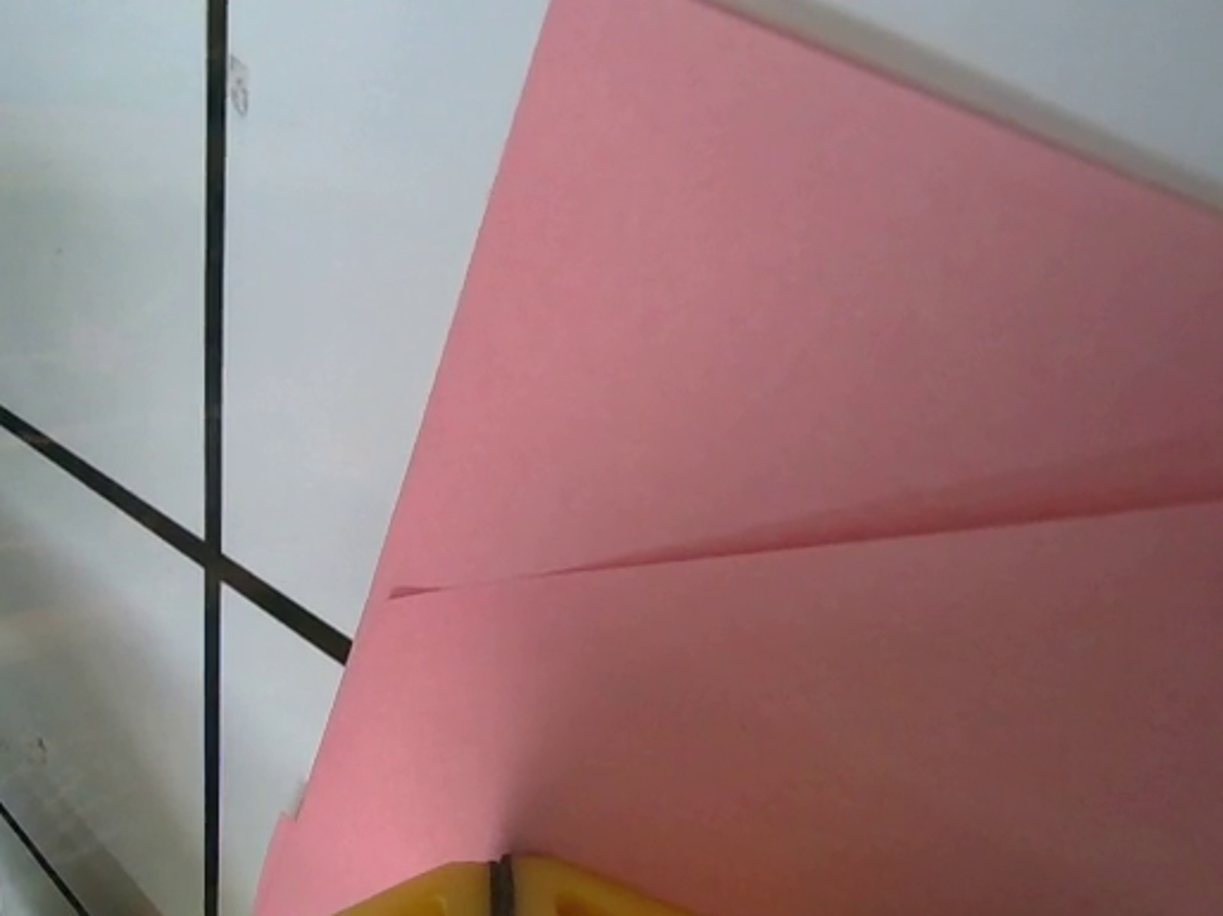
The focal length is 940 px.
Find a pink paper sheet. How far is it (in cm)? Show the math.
Pixel: (788, 300)
Edges: (811, 48), (811, 541)
Apparent size = 541 - 48 = 493 px
Actual size ≈ 3.1 cm
Depth = focal length × actual size / apparent size = 940 × 3.1 / 493 = 5.9 cm
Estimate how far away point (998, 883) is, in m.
0.061
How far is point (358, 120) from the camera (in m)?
0.086
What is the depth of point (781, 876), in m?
0.073
